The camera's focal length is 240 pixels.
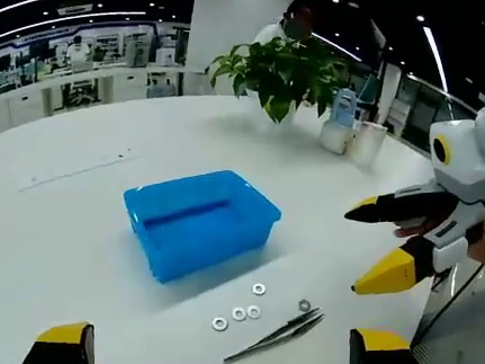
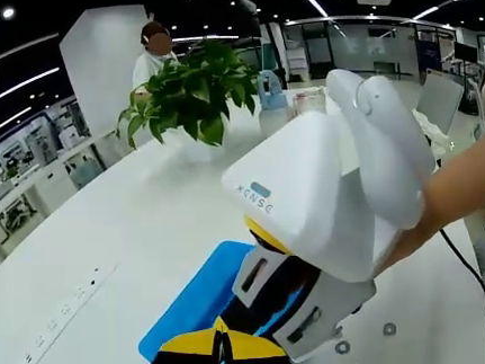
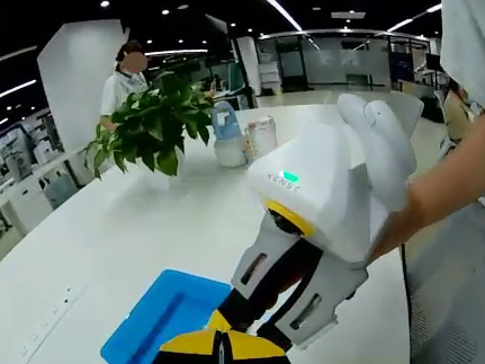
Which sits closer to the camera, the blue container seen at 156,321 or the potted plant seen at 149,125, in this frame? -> blue container
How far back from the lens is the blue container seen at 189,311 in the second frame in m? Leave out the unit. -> 0.226
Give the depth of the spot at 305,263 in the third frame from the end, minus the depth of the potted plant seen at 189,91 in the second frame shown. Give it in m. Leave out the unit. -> -0.187
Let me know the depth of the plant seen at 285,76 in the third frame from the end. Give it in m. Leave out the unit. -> 0.528
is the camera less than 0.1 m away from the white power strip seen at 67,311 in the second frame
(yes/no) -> No.
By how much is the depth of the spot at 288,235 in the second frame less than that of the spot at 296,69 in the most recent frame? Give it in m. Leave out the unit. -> 4.748
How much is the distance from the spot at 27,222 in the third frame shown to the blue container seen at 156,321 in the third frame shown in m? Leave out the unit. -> 1.986
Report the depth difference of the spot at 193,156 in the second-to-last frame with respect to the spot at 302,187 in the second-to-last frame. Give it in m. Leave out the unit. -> 0.596
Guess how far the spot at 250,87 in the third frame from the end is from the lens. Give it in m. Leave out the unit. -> 0.605
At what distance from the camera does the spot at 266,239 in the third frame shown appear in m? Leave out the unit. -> 0.169
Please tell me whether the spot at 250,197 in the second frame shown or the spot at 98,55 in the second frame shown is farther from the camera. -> spot at 98,55 in the second frame shown
